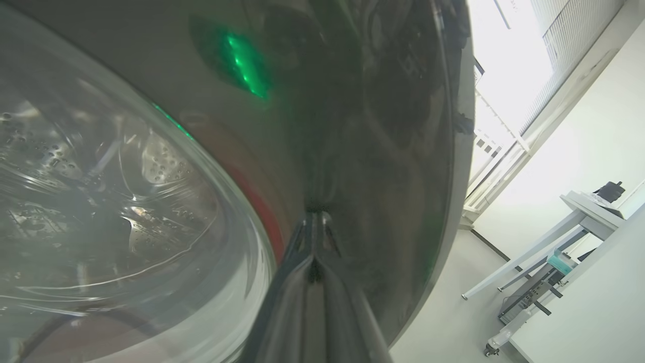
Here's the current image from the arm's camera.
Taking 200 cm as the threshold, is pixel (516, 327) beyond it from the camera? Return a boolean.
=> False
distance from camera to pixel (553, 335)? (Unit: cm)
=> It's about 111.9 cm away.
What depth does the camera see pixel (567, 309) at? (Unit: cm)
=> 110.7 cm, roughly.
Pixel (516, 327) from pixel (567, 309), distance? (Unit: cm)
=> Just about 24.8 cm.
